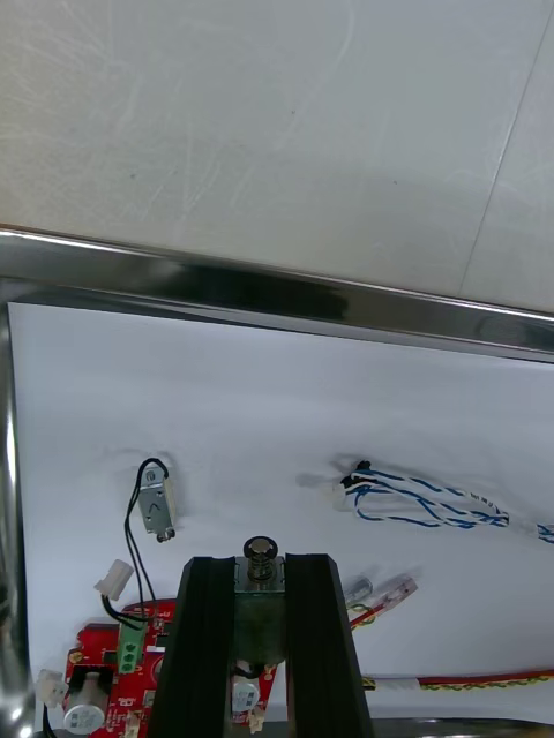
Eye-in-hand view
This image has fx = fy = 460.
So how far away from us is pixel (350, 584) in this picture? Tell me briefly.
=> Somewhere near 7.8 in.
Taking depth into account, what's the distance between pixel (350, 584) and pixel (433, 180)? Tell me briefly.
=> About 6.5 in apart.
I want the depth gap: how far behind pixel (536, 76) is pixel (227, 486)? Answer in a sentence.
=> It's 1.6 in farther away.
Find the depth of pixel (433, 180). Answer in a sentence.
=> It's about 5.5 in away.
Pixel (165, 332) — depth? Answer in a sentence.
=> I'd estimate 5.8 in.
